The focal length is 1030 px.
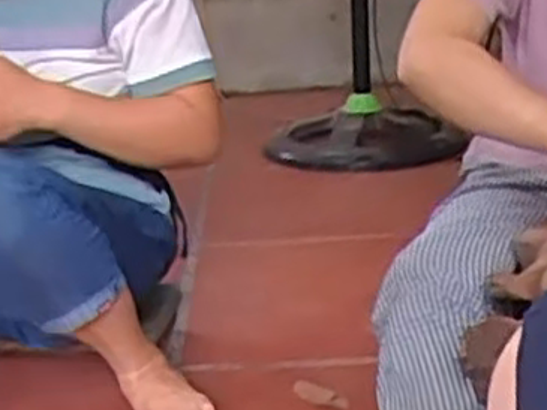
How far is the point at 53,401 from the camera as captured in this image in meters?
1.236

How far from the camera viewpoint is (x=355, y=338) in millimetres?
1611

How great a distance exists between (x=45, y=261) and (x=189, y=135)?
0.985ft

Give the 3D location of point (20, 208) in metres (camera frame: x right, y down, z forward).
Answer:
(-0.247, 0.004, 0.997)

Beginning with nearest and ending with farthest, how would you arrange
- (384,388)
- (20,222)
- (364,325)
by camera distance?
(20,222)
(384,388)
(364,325)

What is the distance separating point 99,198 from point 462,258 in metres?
0.447

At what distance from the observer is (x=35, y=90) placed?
116.6cm

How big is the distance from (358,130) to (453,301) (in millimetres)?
1308

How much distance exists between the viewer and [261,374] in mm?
1359

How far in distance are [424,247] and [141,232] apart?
0.364 metres

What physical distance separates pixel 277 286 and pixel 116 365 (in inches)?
19.89

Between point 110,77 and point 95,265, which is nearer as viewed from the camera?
point 95,265

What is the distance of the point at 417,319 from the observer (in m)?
1.153

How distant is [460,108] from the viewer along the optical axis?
1.232m

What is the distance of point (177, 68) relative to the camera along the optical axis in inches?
50.89

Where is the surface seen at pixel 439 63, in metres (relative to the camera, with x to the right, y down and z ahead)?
(0.189, -0.161, 1.192)

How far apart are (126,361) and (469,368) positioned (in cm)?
41.8

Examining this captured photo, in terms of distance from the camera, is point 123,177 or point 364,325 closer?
point 123,177

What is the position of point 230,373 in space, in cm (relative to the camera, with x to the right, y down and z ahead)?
(-5.8, 22.5, 136.2)

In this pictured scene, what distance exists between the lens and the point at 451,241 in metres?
1.276

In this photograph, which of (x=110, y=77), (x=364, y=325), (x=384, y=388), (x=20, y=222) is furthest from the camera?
(x=364, y=325)

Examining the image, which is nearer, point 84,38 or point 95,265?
point 95,265

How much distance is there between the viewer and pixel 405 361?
112.3 cm
